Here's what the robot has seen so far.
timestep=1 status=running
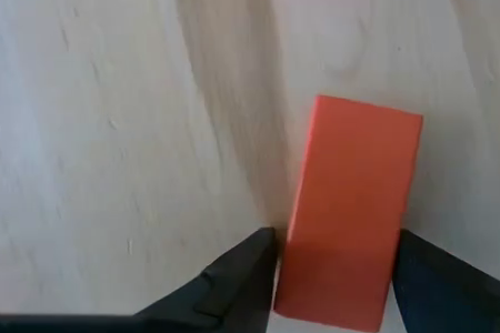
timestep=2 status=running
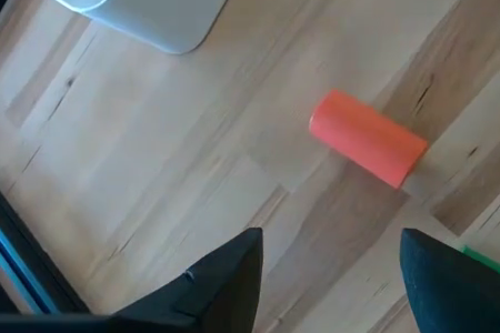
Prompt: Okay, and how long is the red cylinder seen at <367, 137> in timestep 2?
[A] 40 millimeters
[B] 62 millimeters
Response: [B]

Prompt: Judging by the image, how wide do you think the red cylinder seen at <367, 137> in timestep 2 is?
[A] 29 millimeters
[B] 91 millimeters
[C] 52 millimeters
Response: [A]

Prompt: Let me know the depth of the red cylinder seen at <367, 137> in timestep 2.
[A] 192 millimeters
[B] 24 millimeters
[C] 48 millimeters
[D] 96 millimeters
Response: [A]

